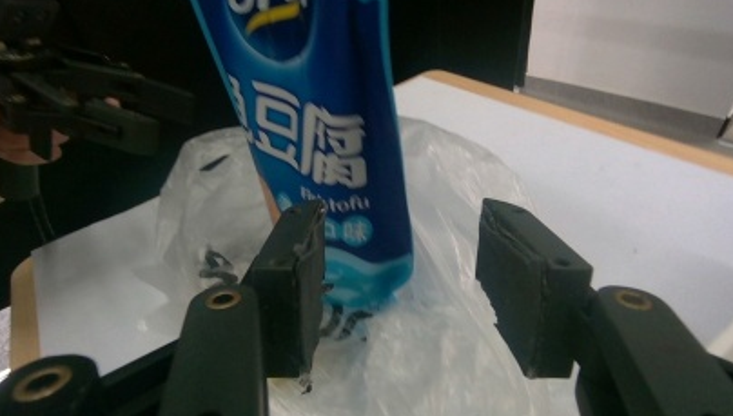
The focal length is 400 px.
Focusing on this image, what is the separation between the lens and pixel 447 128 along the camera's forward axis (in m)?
0.446

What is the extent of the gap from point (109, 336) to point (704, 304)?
40.3cm

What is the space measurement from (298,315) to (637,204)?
1.106ft

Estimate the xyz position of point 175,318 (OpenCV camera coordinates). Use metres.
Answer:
(-0.141, 0.082, 0.291)

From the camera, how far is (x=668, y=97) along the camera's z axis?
1.436 meters

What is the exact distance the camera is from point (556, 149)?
0.387 metres

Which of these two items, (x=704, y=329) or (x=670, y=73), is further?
(x=670, y=73)

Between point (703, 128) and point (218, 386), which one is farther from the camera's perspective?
point (703, 128)

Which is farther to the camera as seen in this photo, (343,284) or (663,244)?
(663,244)

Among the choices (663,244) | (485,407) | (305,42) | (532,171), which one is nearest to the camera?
(305,42)

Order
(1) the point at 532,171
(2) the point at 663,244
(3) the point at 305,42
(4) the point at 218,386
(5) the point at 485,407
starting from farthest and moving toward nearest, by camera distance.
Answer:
(1) the point at 532,171 > (2) the point at 663,244 > (5) the point at 485,407 > (3) the point at 305,42 > (4) the point at 218,386

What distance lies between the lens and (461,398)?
8.68 inches

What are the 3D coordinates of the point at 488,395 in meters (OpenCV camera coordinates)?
(0.069, 0.105, 0.220)

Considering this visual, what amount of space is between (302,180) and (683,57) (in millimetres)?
1680

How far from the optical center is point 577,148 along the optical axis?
0.383 m

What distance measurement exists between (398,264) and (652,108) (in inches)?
68.69

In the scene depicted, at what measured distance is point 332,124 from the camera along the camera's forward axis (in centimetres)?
16.0

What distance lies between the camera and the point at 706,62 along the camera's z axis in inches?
51.24

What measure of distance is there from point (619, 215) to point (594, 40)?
1.543m

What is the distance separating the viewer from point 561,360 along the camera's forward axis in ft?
0.239

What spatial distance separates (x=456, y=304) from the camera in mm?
225

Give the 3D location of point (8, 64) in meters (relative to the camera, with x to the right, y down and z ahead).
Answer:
(-0.211, -0.084, 0.233)
